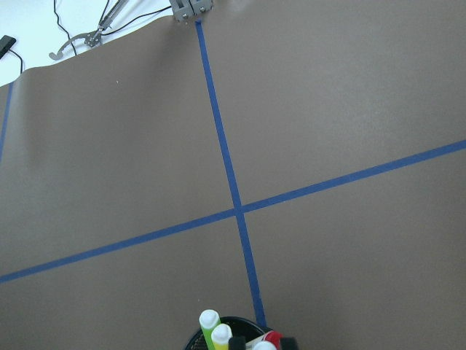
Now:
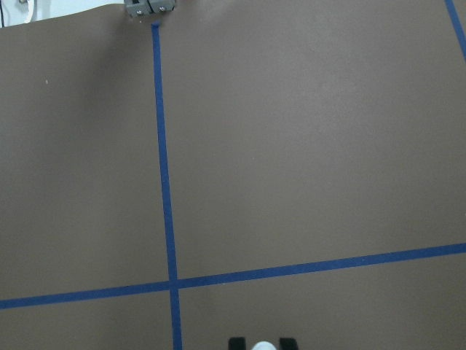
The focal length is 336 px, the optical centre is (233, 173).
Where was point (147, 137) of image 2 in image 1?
[201, 102]
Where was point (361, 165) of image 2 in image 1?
[394, 83]
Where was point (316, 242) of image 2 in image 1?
[364, 152]
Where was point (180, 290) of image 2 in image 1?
[245, 214]
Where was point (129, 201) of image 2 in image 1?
[192, 152]
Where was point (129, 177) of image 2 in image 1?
[190, 134]
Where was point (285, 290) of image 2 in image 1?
[342, 197]
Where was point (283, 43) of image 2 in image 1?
[306, 10]
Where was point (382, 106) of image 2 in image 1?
[404, 35]
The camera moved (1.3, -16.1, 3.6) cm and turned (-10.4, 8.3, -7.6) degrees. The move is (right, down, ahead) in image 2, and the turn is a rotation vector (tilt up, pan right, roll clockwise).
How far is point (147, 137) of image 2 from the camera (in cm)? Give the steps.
Match in image 1: (201, 102)
Lens distortion: small
With the camera's turn undone = (201, 102) rotated by (10.4, -8.3, 7.6) degrees = (162, 25)
Disparity in y = 25 - 137 = -112 px
Pixels from centre = 25 - 173 = -148 px
Depth = (focal length · move down - pixels from centre · move ahead) / disparity = (336 · (-16.1) - (-148) · 3.6) / (-112) = (-5409.6 - (-532.8)) / (-112) = -4876.8 / (-112) = 43.5 cm
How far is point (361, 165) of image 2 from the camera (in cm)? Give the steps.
Match in image 1: (394, 83)
Lens distortion: small
With the camera's turn undone = (394, 83) rotated by (10.4, -8.3, 7.6) degrees = (360, 41)
Disparity in y = 41 - 165 = -124 px
Pixels from centre = 41 - 173 = -132 px
Depth = (focal length · move down - pixels from centre · move ahead) / disparity = (336 · (-16.1) - (-132) · 3.6) / (-124) = (-5409.6 - (-475.2)) / (-124) = -4934.4 / (-124) = 39.8 cm
